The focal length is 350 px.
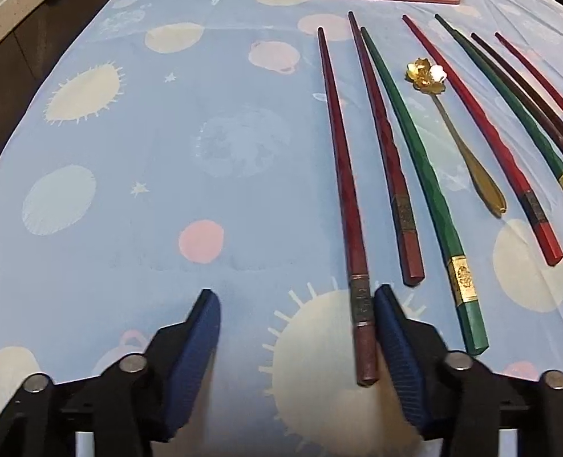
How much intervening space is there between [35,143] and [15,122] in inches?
9.78

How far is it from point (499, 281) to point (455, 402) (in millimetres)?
80

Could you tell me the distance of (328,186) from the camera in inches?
6.09

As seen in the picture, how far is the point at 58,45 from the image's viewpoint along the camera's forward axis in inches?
16.23

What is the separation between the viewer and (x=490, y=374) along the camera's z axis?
69 millimetres

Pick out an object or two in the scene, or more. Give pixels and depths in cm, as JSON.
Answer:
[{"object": "dark red chopstick", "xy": [344, 198], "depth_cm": 14.9}]

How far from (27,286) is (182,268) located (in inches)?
3.13

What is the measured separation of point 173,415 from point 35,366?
87mm

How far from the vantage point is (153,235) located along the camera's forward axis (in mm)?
144

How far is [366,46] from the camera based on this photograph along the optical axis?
22.2cm

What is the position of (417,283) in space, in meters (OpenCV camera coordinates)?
(0.052, 0.022, 0.128)

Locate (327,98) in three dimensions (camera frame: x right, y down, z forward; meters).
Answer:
(0.026, -0.073, 0.187)

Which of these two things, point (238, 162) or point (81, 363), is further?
point (238, 162)

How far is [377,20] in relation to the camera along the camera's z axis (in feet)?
0.808

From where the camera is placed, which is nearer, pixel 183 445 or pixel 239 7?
pixel 183 445

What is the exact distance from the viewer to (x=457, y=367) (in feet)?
0.242

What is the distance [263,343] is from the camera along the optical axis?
4.66 inches
